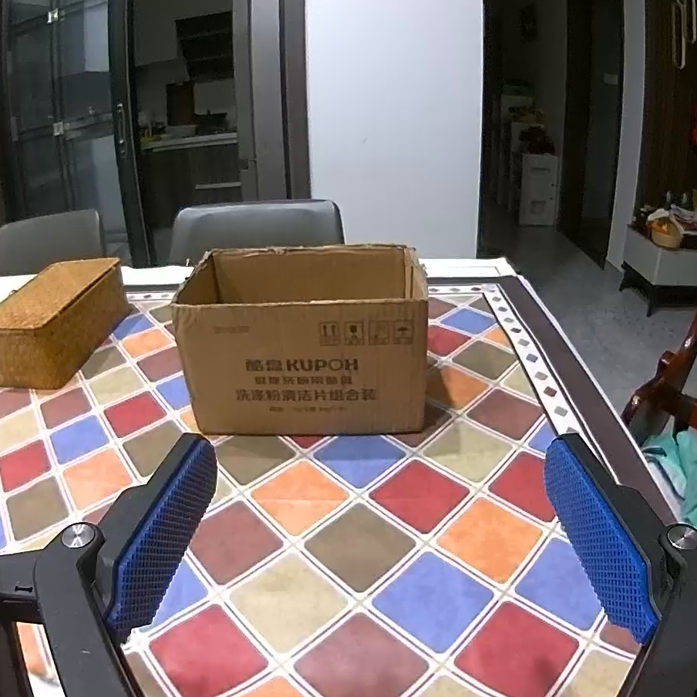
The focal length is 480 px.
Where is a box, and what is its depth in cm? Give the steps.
Position in the image: (294, 341)
Edge pixels: (177, 342), (425, 338)
Apparent size = √((425 − 177)² + (342 − 338)²) = 248 px
True size ≈ 22.3 cm
Depth = focal length × true size / apparent size = 480 × 22.3 / 248 = 43.2 cm
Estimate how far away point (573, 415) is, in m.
0.476
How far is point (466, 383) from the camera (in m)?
0.539
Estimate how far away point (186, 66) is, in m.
3.378
